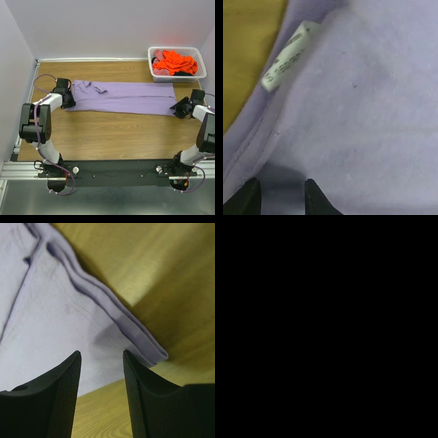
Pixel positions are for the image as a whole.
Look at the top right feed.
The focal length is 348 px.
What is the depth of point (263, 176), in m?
0.148
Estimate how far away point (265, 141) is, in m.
0.140
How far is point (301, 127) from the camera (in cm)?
14.1
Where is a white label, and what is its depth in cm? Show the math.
Pixel: (289, 58)
Edges: (265, 88), (312, 22)
Size in pixels = √((312 − 265)² + (88 − 22)²) = 81 px
Physical size ≈ 3.1 cm
Distance from the camera = focal length × physical size ÷ size in pixels = 348 × 3.1 ÷ 81 = 13.3 cm
